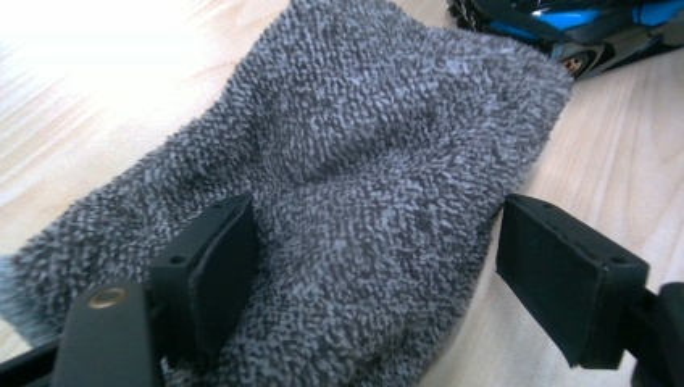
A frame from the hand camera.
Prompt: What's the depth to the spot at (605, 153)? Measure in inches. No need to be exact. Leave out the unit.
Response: 5

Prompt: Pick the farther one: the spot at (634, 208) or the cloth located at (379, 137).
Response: spot at (634, 208)

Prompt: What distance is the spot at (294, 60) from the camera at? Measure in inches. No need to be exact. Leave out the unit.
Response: 4

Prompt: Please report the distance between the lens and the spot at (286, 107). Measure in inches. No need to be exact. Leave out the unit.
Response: 4

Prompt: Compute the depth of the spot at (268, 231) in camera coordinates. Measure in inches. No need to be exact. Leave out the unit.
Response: 4

